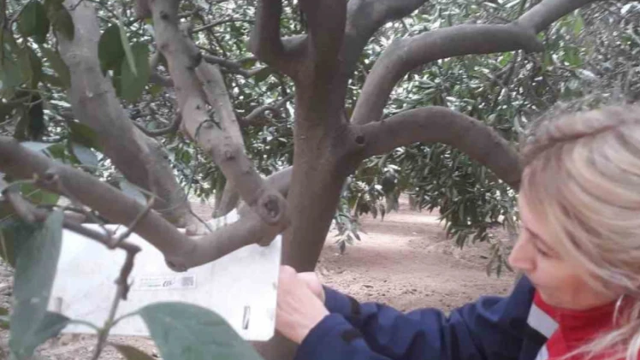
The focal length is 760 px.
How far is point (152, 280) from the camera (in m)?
0.838
